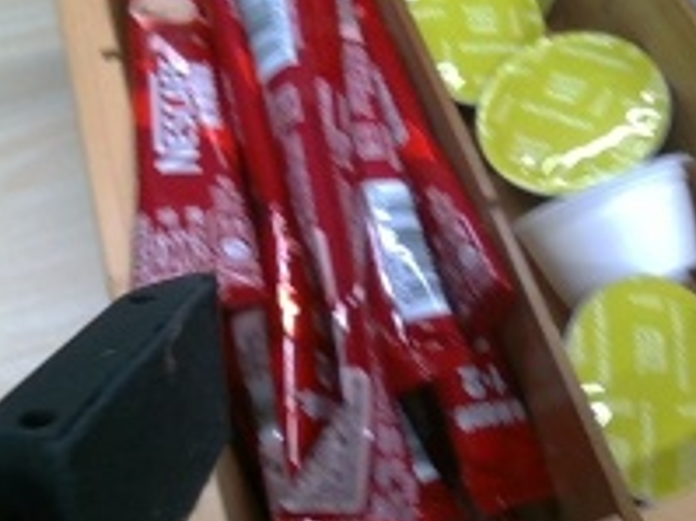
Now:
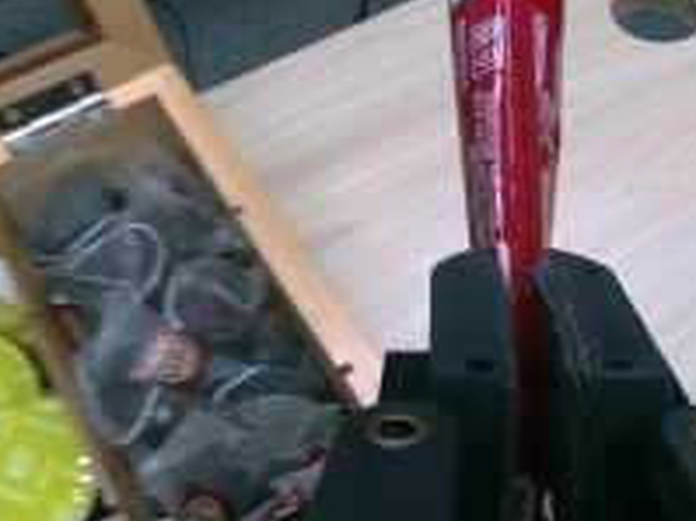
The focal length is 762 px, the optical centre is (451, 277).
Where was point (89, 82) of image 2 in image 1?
out of view
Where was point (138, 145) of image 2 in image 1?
out of view
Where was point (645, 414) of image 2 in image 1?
on the gripper
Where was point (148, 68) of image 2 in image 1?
out of view
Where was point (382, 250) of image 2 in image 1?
out of view
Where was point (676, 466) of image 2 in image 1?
on the gripper
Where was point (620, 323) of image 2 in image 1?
on the gripper
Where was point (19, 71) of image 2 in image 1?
out of view
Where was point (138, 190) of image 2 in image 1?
out of view
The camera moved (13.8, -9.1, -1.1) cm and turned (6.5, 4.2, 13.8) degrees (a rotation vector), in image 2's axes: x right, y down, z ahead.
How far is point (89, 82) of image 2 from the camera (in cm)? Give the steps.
Match in image 1: out of view, so can't triangulate
Estimated depth ≈ 27.6 cm
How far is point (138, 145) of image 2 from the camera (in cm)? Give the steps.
Match in image 1: out of view, so can't triangulate
Estimated depth ≈ 28.2 cm
